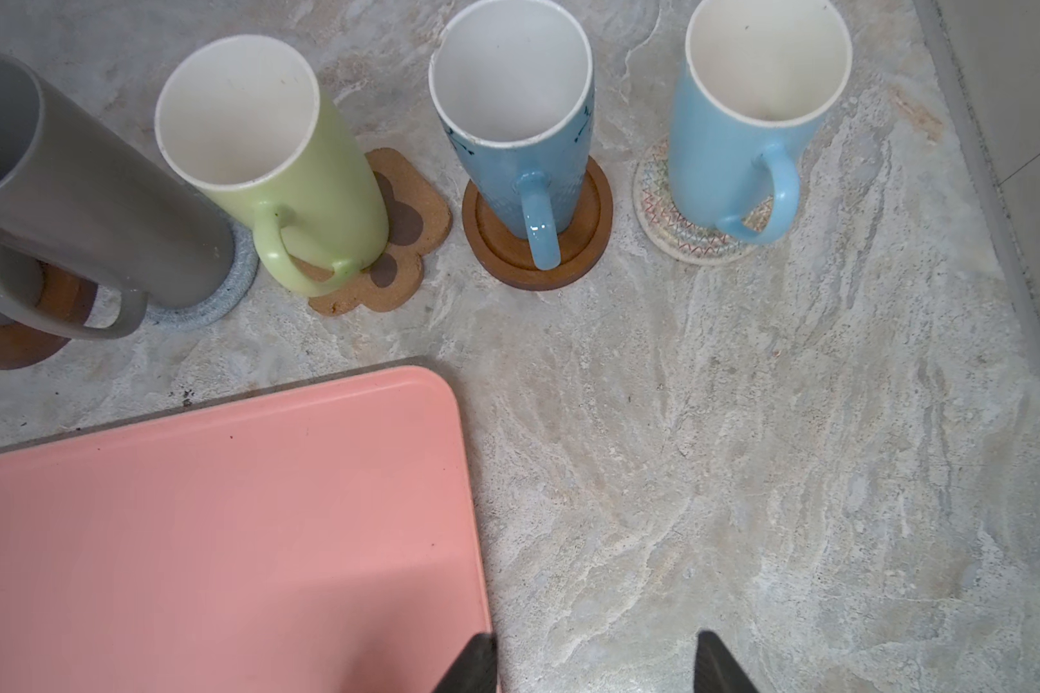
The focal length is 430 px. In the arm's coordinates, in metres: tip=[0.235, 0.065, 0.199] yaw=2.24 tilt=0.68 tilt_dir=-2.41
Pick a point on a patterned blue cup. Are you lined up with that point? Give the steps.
Patterned blue cup: at (519, 164)
Going straight down, the gripper lands at: (594, 561)
Gap right in the picture ~ -0.035 m
Gap up in the picture ~ 0.188 m
Picture right, in the arm's axes = (cos(yaw), sin(yaw)) = (cos(2.24), sin(2.24)) = (-0.620, 0.784)
Picture up, in the arm's axes = (-sin(yaw), cos(yaw)) = (-0.784, -0.620)
Move = gap right * picture right + gap up * picture up = -0.035 * (-0.620, 0.784) + 0.188 * (-0.784, -0.620) = (-0.126, -0.144) m
Target = tip + move = (0.235, 0.065) + (-0.126, -0.144) = (0.109, -0.079) m
Length of the move = sqrt((-0.126)**2 + (-0.144)**2) = 0.191 m
Lined up (within 0.02 m)? 0.191 >= 0.02, so no
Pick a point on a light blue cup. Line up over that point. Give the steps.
Light blue cup: at (731, 148)
Going straight down, the gripper lands at: (594, 561)
Gap right in the picture ~ 0.075 m
Gap up in the picture ~ 0.203 m
Picture right, in the arm's axes = (cos(yaw), sin(yaw)) = (cos(2.24), sin(2.24)) = (-0.620, 0.784)
Picture up, in the arm's axes = (-sin(yaw), cos(yaw)) = (-0.784, -0.620)
Move = gap right * picture right + gap up * picture up = 0.075 * (-0.620, 0.784) + 0.203 * (-0.784, -0.620) = (-0.206, -0.067) m
Target = tip + move = (0.235, 0.065) + (-0.206, -0.067) = (0.029, -0.002) m
Length of the move = sqrt((-0.206)**2 + (-0.067)**2) = 0.217 m
Lined up to begin with (within 0.02 m)? 0.217 >= 0.02, so no
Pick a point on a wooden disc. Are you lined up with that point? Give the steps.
Wooden disc: at (576, 251)
Going straight down, the gripper lands at: (594, 561)
Gap right in the picture ~ -0.011 m
Gap up in the picture ~ 0.199 m
Picture right, in the arm's axes = (cos(yaw), sin(yaw)) = (cos(2.24), sin(2.24)) = (-0.620, 0.784)
Picture up, in the arm's axes = (-sin(yaw), cos(yaw)) = (-0.784, -0.620)
Move = gap right * picture right + gap up * picture up = -0.011 * (-0.620, 0.784) + 0.199 * (-0.784, -0.620) = (-0.149, -0.132) m
Target = tip + move = (0.235, 0.065) + (-0.149, -0.132) = (0.086, -0.067) m
Length of the move = sqrt((-0.149)**2 + (-0.132)**2) = 0.199 m
Lined up (within 0.02 m)? 0.199 >= 0.02, so no
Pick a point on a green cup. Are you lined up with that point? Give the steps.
Green cup: at (309, 190)
Going straight down, the gripper lands at: (594, 561)
Gap right in the picture ~ -0.146 m
Gap up in the picture ~ 0.184 m
Picture right, in the arm's axes = (cos(yaw), sin(yaw)) = (cos(2.24), sin(2.24)) = (-0.620, 0.784)
Picture up, in the arm's axes = (-sin(yaw), cos(yaw)) = (-0.784, -0.620)
Move = gap right * picture right + gap up * picture up = -0.146 * (-0.620, 0.784) + 0.184 * (-0.784, -0.620) = (-0.054, -0.229) m
Target = tip + move = (0.235, 0.065) + (-0.054, -0.229) = (0.181, -0.164) m
Length of the move = sqrt((-0.054)**2 + (-0.229)**2) = 0.235 m
Lined up (within 0.02 m)? 0.235 >= 0.02, so no
